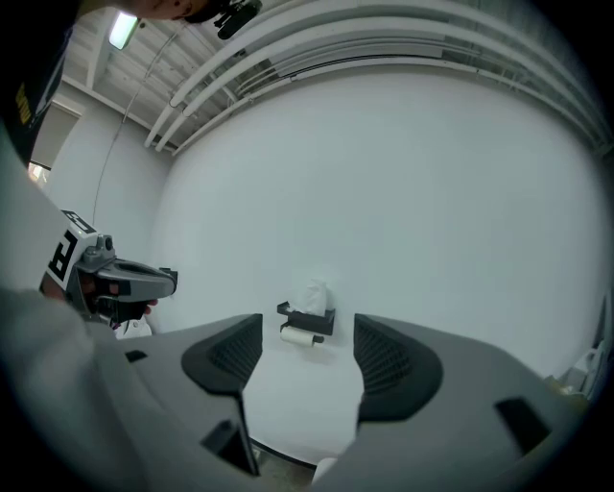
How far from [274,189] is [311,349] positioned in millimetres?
648

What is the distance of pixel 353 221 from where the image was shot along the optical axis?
0.461 meters

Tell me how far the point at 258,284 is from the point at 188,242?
2.327ft

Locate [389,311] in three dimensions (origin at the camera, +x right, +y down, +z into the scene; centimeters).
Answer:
(24.8, 20.4, 37.4)

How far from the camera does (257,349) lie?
8.3 centimetres

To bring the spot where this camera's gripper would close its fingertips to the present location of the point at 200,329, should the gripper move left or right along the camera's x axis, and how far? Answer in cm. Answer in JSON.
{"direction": "left", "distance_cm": 4.5}

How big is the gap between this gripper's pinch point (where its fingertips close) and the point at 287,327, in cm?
38.5

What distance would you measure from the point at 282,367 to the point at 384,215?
2.196 feet

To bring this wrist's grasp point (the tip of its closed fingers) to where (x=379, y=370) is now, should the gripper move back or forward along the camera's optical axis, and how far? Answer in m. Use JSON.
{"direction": "back", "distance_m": 0.050}

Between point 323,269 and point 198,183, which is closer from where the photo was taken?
point 323,269

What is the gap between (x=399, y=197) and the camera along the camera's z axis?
414 mm

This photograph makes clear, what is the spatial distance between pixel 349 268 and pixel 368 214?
0.607ft

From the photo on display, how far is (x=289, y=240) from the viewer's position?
0.539 m

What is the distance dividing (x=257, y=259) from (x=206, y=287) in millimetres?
403

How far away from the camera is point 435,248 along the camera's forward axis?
0.351m

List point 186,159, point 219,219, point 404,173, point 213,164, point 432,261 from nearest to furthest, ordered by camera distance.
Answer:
point 432,261 < point 404,173 < point 219,219 < point 213,164 < point 186,159

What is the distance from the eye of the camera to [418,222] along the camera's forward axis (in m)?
0.381

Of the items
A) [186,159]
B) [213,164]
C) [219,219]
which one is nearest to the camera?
[219,219]

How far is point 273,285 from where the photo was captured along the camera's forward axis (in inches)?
20.97

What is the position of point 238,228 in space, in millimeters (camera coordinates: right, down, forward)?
(-327, -73, 657)

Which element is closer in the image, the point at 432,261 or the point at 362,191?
the point at 432,261

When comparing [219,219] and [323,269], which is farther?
[219,219]

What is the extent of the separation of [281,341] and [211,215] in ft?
2.538

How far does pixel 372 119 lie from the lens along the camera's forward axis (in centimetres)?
49.1

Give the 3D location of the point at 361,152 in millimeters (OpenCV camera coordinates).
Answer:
(212, -352, 488)

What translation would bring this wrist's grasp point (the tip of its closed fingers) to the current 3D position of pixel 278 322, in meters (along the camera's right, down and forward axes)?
(-0.098, 0.245, 0.395)

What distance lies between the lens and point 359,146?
1.623 ft
